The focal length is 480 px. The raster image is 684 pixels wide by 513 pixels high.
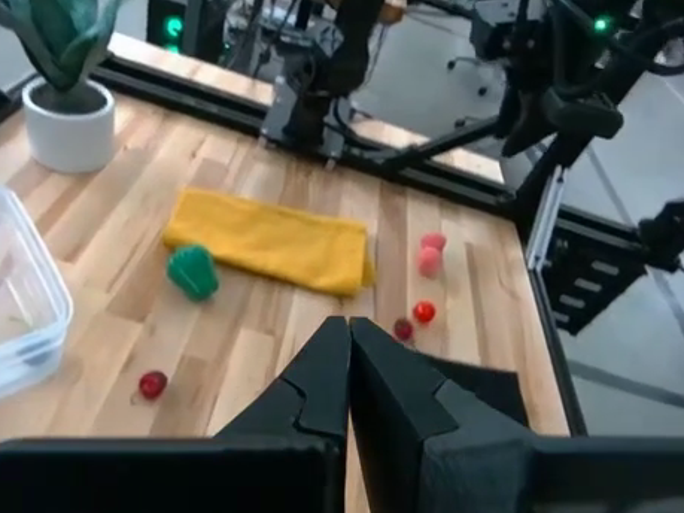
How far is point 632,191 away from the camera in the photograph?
2986mm

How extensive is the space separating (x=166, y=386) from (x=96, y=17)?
381 mm

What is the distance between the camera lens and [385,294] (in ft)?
1.890

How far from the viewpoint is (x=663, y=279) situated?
255.7 centimetres

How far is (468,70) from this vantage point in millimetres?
3730

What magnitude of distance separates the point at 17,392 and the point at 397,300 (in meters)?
0.390

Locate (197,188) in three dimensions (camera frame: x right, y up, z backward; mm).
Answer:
(-179, 84, -587)

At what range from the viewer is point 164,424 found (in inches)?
15.22

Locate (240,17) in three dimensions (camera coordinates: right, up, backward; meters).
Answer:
(-0.569, 1.340, -2.666)

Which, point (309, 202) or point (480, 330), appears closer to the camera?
point (480, 330)

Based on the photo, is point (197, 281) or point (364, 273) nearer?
point (197, 281)

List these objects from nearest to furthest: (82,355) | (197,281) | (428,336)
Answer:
(82,355)
(197,281)
(428,336)

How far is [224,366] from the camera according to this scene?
0.442m

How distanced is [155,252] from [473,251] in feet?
1.403

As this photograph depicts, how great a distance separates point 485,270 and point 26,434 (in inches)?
21.77

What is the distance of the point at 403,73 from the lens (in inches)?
129.68

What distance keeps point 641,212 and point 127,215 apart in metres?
2.992

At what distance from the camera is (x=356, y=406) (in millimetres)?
89

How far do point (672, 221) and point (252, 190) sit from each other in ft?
2.118

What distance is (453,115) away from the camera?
3.048 m

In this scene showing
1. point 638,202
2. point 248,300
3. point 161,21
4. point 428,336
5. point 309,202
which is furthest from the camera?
point 638,202

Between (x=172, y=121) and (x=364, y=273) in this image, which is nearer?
(x=364, y=273)

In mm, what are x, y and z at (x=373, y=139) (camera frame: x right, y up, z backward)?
(52, 197, -820)
